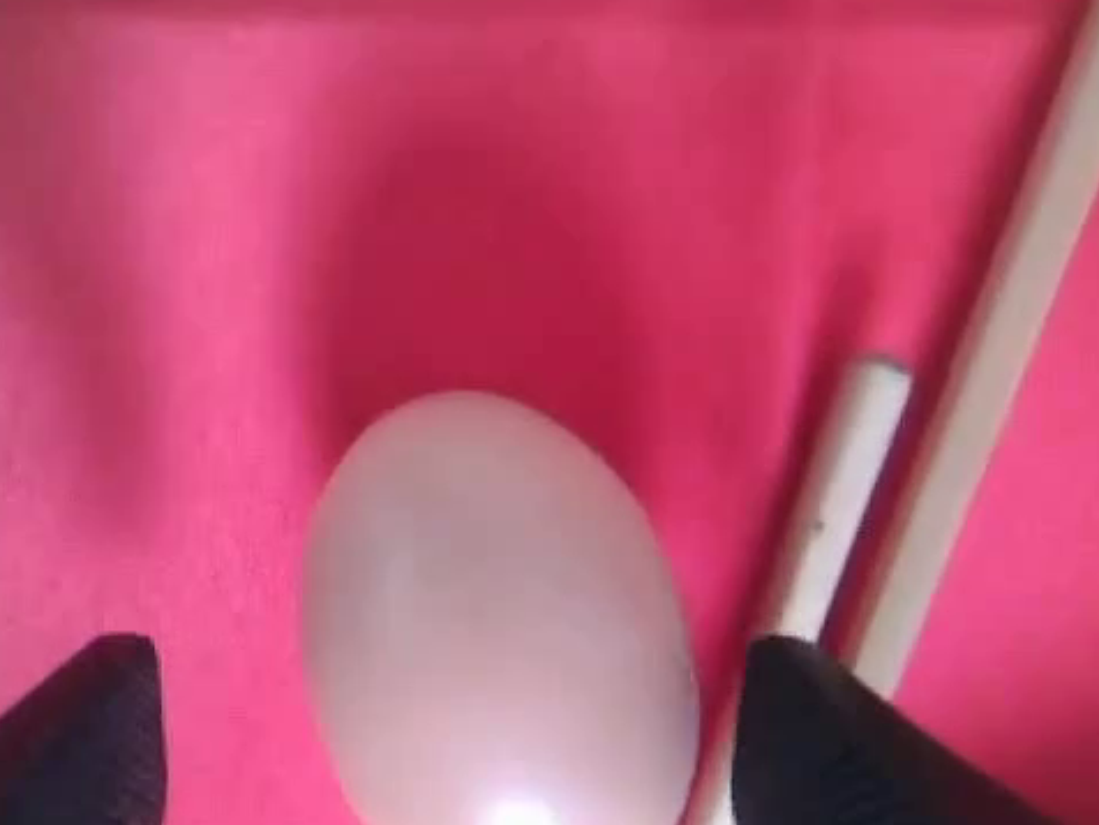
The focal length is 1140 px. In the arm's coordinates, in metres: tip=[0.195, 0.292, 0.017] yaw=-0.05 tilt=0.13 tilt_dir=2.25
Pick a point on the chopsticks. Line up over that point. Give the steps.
Chopsticks: pixel (1007, 352)
Spot straight below the gripper: (458, 720)
Gap right in the picture ~ 0.061 m
Gap up in the picture ~ 0.036 m
Picture right, in the arm's axes = (cos(yaw), sin(yaw)) = (cos(-0.05), sin(-0.05)) = (0.999, -0.050)
Picture up, in the arm's axes = (-sin(yaw), cos(yaw)) = (0.050, 0.999)
Move = gap right * picture right + gap up * picture up = 0.061 * (0.999, -0.050) + 0.036 * (0.050, 0.999) = (0.063, 0.033) m
Target = tip + move = (0.195, 0.292) + (0.063, 0.033) = (0.258, 0.325) m
Distance to move = sqrt(0.063**2 + 0.033**2) = 0.071 m
Lined up already (within 0.02 m)? 0.071 >= 0.02, so no
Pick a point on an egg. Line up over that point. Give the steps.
Egg: pixel (495, 655)
Spot straight below the gripper: (458, 720)
Gap right in the picture ~ 0.003 m
Gap up in the picture ~ 0.011 m
Picture right, in the arm's axes = (cos(yaw), sin(yaw)) = (cos(-0.05), sin(-0.05)) = (0.999, -0.050)
Picture up, in the arm's axes = (-sin(yaw), cos(yaw)) = (0.050, 0.999)
Move = gap right * picture right + gap up * picture up = 0.003 * (0.999, -0.050) + 0.011 * (0.050, 0.999) = (0.004, 0.011) m
Target = tip + move = (0.195, 0.292) + (0.004, 0.011) = (0.199, 0.303) m
Distance to move = sqrt(0.004**2 + 0.011**2) = 0.012 m
Lined up already (within 0.02 m)? 0.012 < 0.02, so yes
